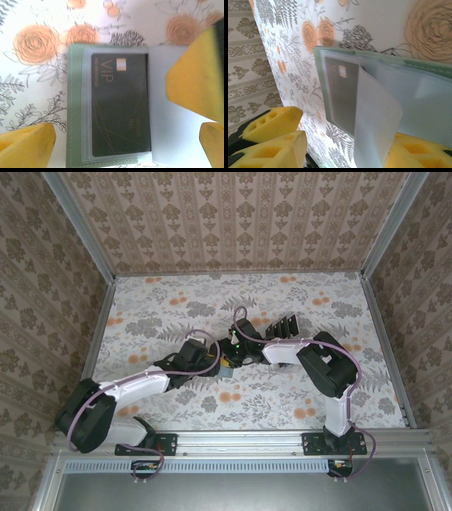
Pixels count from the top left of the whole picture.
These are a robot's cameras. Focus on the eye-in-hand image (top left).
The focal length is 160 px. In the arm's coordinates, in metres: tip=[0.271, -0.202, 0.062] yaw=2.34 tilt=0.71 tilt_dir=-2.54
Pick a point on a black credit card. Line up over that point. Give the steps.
Black credit card: pixel (121, 103)
Where the gripper would land: (126, 123)
Gap right in the image ≈ -0.004 m
Gap up in the image ≈ 0.016 m
Image right, in the arm's axes = (cos(yaw), sin(yaw)) = (cos(2.34), sin(2.34)) = (-0.696, 0.718)
Image up, in the arm's axes = (-sin(yaw), cos(yaw)) = (-0.718, -0.696)
Move = gap right × image right + gap up × image up = -0.004 × (-0.696, 0.718) + 0.016 × (-0.718, -0.696) = (-0.009, -0.014) m
Goal = tip + move = (0.271, -0.202) + (-0.009, -0.014) = (0.262, -0.216) m
Distance to move = √((-0.009)² + (-0.014)²) = 0.017 m
Lined up to begin with (within 0.02 m)? 0.017 < 0.02, so yes
